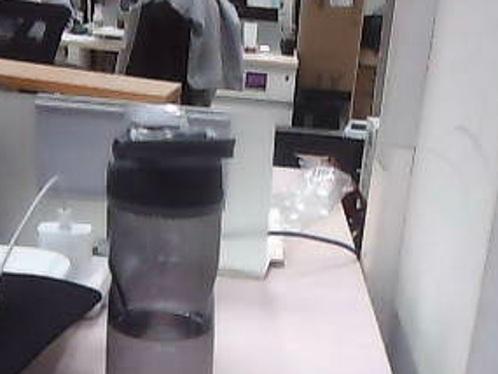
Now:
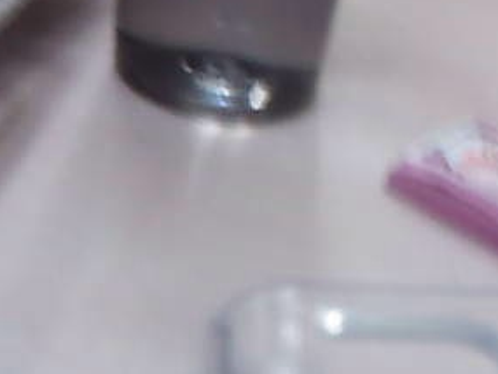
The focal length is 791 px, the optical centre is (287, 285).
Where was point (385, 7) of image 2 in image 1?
[248, 352]
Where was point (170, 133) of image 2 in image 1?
out of view
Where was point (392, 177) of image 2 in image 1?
out of view
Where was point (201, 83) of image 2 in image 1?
out of view
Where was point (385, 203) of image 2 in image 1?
out of view
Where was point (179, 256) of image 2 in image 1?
out of view
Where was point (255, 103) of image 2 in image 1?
out of view
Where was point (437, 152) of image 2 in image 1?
out of view
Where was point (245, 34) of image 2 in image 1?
out of view
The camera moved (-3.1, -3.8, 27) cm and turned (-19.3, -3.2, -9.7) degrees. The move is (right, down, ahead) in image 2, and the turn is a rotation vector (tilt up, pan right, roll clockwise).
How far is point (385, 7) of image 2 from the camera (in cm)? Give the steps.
Same point in image 1: (248, 352)
Lens distortion: small
Corrected for the turn = (248, 352) rotated by (19.3, 3.2, 9.7) degrees = (304, 78)
Disparity in x = 304 − 385 = -81 px
Pixels from centre = 304 − 287 = 17 px
Depth = (focal length × move right − pixels from centre × move ahead) ÷ disparity = (791 × (-3.1) − 17 × 27) ÷ (-81) = (-2452.1 − 459) ÷ (-81) = -2911.1 ÷ (-81) = 35.9 cm
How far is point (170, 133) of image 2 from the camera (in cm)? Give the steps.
Same point in image 1: out of view, so can't triangulate
Depth ≈ 25.2 cm
